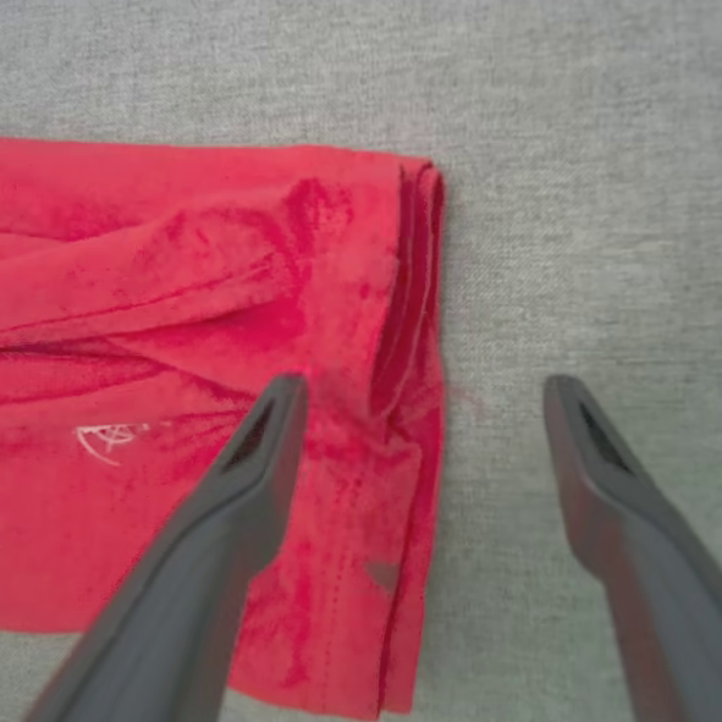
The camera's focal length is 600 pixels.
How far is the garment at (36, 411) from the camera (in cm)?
16.4
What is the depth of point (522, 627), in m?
0.14
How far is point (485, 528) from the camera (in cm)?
13.9
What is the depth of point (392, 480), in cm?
13.9
